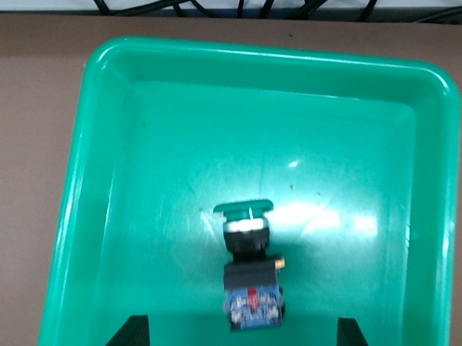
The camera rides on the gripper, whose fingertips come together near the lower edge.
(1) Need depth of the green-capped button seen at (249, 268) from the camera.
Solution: 8.6 in
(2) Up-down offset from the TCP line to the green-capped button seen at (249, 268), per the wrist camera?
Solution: 0.5 in up
